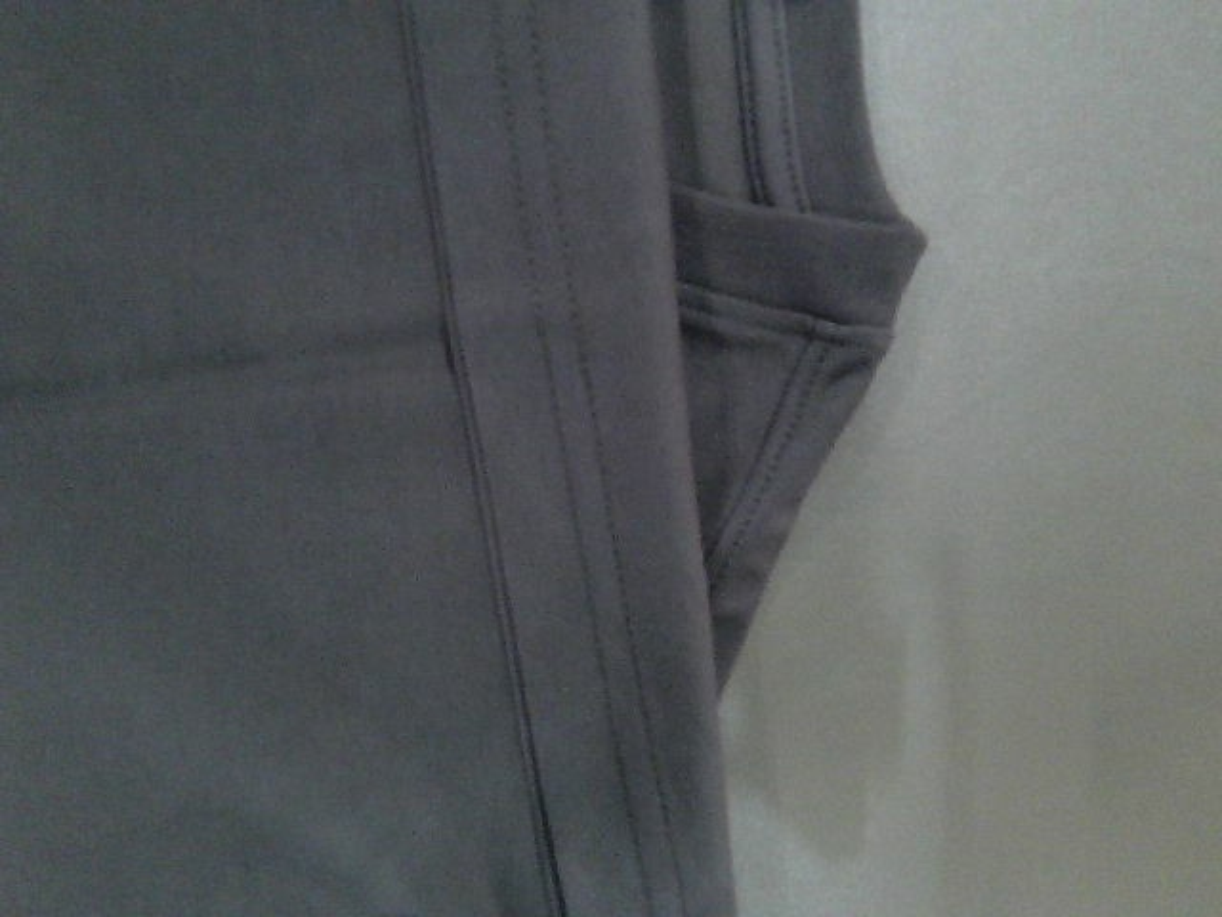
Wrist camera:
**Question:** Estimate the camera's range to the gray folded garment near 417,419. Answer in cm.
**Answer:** 15.5

